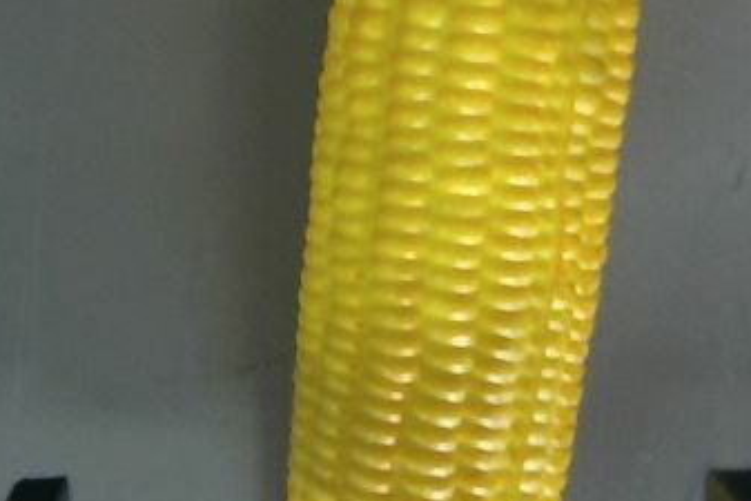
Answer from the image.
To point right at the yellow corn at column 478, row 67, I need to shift 1.5 cm to the right and 6.7 cm up.
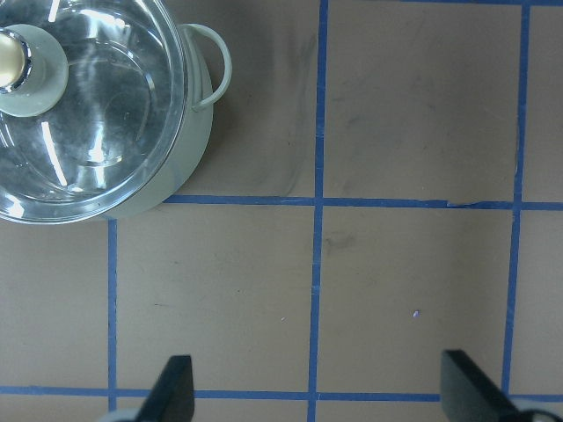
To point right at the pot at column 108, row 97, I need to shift 18.3 cm to the left and 14.7 cm up.
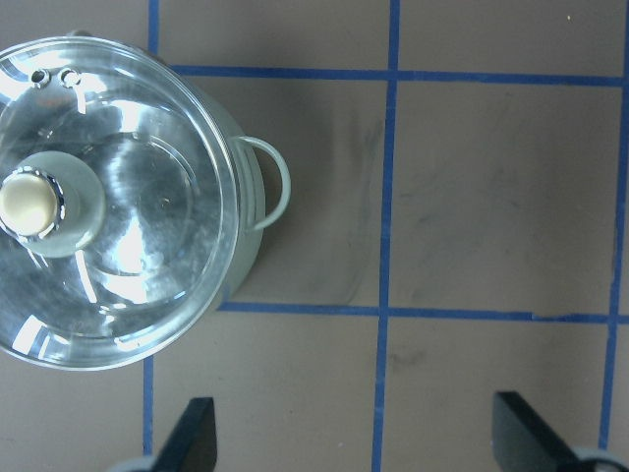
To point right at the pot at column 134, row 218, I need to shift 17.8 cm to the left and 5.0 cm up.
